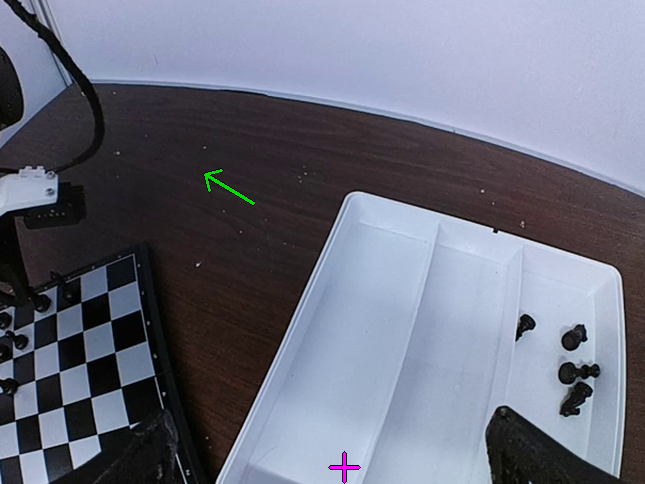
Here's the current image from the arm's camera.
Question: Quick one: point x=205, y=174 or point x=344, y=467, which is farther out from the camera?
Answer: point x=205, y=174

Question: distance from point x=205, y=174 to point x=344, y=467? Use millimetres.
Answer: 339 mm

